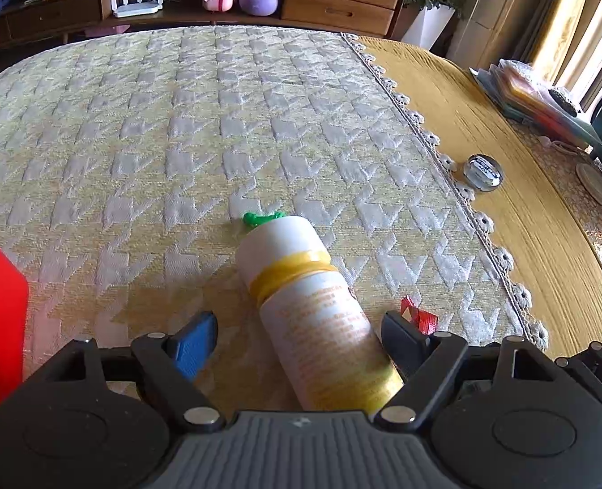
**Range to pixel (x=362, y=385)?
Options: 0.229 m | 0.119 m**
0.119 m

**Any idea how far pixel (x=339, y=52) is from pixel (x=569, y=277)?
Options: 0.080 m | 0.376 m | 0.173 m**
0.376 m

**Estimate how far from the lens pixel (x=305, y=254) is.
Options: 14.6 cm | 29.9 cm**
14.6 cm

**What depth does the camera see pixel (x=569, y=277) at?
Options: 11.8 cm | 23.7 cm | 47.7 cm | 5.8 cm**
23.7 cm

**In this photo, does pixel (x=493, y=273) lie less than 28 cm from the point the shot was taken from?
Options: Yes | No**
Yes

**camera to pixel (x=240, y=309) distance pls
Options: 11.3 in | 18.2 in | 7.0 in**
7.0 in

